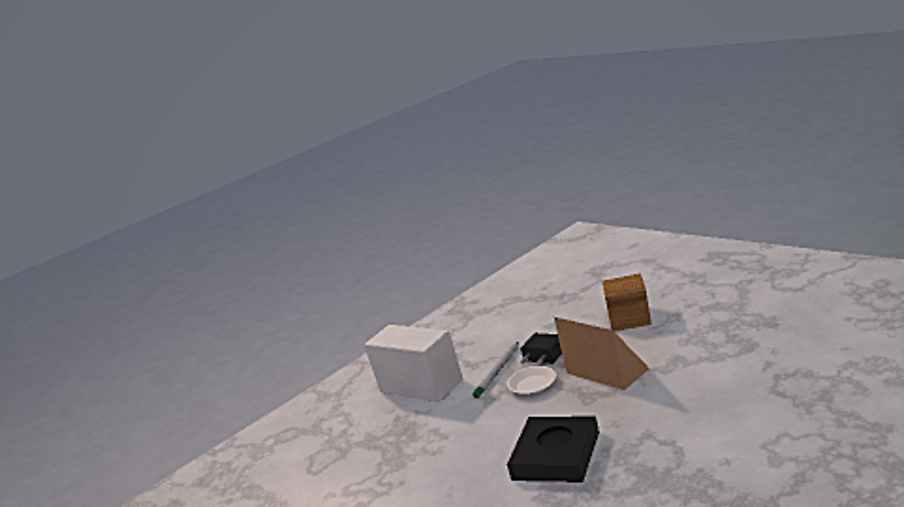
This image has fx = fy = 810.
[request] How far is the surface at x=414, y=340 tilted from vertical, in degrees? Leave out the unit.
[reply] 88
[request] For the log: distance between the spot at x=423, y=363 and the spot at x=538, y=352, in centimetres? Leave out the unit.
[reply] 12
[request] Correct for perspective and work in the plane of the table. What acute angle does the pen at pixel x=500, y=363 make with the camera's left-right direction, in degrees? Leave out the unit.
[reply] 61
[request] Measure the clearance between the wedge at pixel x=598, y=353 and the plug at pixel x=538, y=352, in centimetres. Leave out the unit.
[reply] 2
